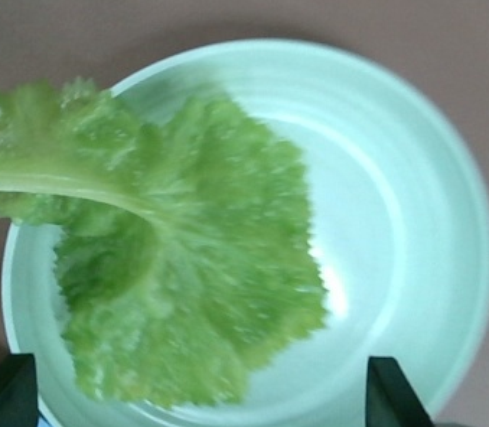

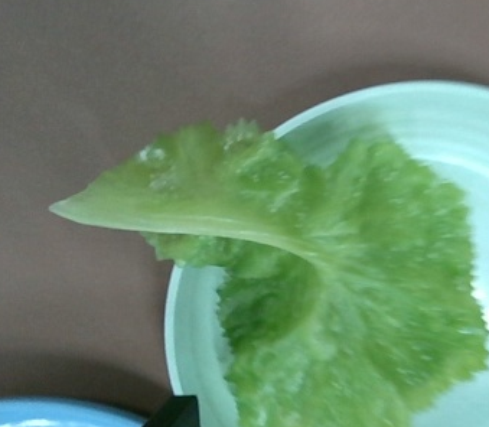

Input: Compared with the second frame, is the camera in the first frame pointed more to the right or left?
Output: right
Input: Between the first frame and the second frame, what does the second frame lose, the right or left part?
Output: right
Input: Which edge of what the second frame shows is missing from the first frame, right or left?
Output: left
